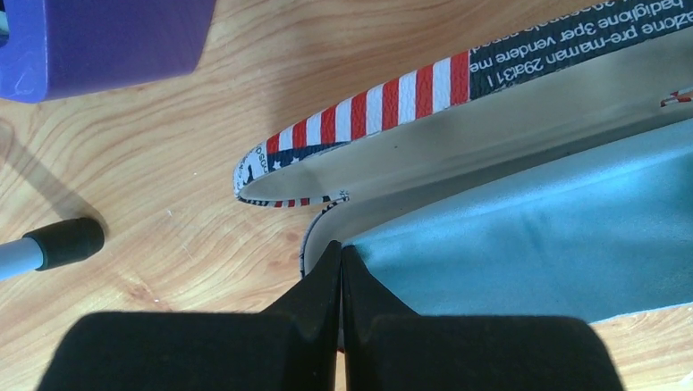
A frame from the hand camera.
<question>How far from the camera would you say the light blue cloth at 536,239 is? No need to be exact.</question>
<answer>133 millimetres</answer>
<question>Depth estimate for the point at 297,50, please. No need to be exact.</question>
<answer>134 millimetres</answer>
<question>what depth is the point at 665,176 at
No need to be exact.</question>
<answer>122 millimetres</answer>
